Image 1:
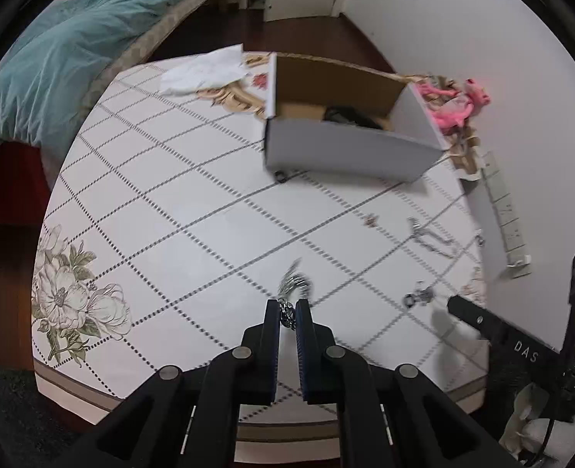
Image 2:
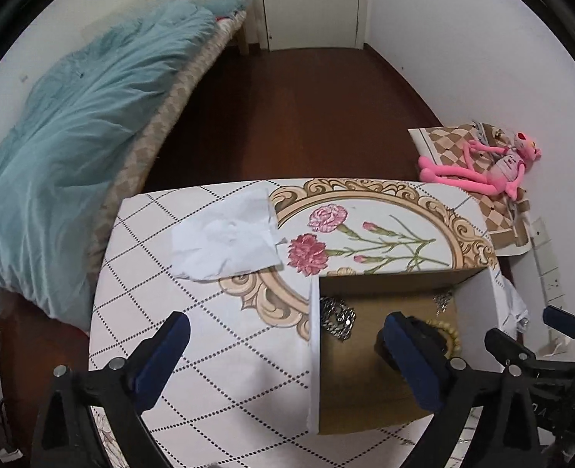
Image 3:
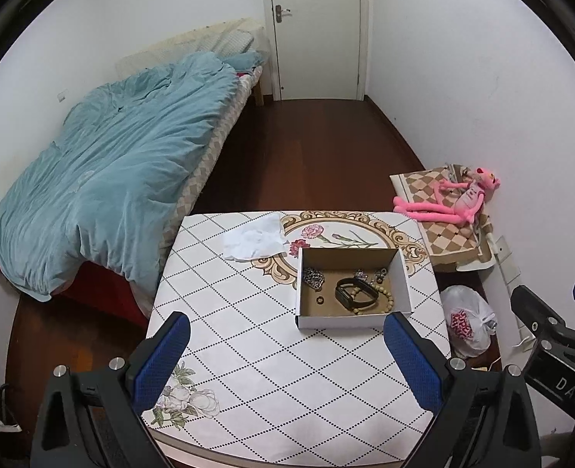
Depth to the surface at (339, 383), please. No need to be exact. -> Roughly 12 inches from the viewpoint.
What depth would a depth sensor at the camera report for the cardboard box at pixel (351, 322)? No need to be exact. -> Looks like 13 inches.
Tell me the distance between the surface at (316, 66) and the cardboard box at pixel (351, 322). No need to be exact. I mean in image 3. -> Straight line: 92 inches.
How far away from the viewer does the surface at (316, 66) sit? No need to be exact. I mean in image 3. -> Somewhere near 73 inches.
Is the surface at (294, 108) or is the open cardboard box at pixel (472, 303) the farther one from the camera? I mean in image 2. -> I'd go with the surface at (294, 108).
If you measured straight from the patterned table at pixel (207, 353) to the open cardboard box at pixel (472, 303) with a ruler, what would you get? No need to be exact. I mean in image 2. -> My estimate is 11 inches.
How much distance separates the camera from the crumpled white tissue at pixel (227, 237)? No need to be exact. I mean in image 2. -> Somewhere near 10 inches.
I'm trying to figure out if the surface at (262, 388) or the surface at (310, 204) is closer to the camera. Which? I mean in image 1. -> The surface at (262, 388) is closest.
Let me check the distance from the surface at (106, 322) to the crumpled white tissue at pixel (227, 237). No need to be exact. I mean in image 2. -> ~8 inches
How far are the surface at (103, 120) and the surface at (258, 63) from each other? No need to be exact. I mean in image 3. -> Estimated: 50 inches.
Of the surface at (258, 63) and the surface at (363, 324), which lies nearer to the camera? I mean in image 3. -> The surface at (363, 324) is closer.
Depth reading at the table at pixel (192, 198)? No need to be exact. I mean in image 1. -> Somewhere near 8 inches.
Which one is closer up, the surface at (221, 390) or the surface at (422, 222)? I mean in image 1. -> The surface at (221, 390), I think.
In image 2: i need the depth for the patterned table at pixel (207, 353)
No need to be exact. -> Maybe 8 inches.
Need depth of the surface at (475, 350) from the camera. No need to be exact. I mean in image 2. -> Somewhere near 6 inches.
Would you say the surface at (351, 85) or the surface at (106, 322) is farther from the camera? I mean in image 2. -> The surface at (351, 85) is farther.
